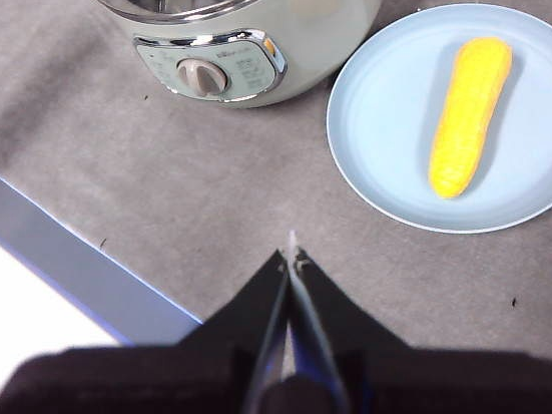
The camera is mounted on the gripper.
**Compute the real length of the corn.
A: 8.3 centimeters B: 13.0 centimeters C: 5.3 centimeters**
B

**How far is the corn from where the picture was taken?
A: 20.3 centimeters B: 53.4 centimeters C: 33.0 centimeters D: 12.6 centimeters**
C

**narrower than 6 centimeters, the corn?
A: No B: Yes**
B

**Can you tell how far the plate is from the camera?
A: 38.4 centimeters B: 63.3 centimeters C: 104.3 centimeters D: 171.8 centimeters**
A

